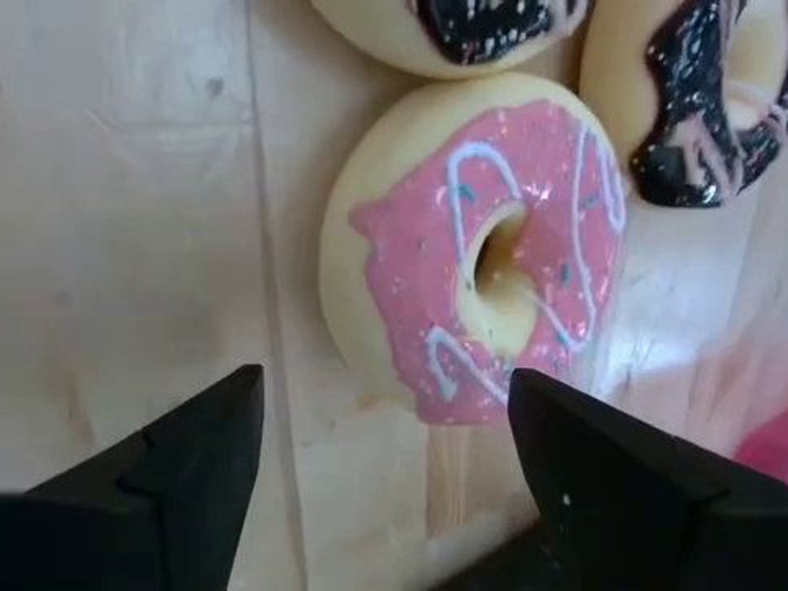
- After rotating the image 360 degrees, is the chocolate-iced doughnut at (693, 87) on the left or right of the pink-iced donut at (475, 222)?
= right
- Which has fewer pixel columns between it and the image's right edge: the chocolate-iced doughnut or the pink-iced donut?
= the chocolate-iced doughnut
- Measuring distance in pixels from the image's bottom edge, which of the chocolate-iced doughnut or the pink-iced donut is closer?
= the pink-iced donut
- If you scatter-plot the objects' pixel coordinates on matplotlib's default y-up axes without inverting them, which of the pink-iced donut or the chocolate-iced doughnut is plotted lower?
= the chocolate-iced doughnut
